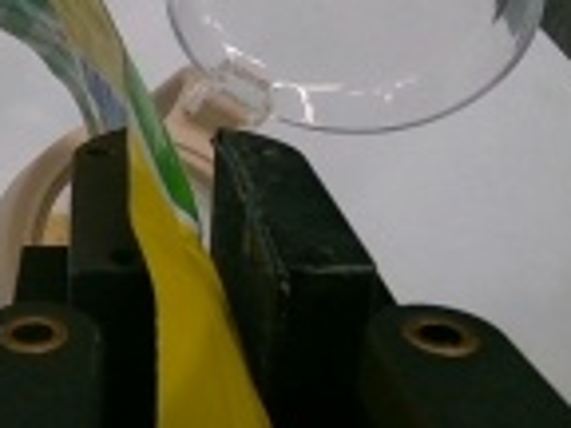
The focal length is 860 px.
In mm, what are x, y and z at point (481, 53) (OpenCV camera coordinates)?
(43, -37, 209)

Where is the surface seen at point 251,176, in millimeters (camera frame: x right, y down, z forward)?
(-4, -4, 98)

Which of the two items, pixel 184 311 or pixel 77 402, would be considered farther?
pixel 184 311

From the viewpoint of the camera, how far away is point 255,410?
0.08 m

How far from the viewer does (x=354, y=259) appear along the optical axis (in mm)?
84

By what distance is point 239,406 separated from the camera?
0.08 m

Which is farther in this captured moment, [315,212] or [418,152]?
[418,152]

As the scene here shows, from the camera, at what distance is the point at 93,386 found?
0.07 metres

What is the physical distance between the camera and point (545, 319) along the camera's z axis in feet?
1.37

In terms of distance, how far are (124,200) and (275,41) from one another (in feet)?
0.42

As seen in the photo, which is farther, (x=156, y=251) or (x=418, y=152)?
(x=418, y=152)

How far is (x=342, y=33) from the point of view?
0.22 metres

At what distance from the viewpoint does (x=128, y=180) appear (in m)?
0.10

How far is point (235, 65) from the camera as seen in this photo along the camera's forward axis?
8.71 inches

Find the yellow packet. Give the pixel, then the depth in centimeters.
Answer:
[188, 386], 7.9 centimeters

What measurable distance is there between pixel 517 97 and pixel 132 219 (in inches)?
14.99

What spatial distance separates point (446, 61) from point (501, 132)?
231 mm

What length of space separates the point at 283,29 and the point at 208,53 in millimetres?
19
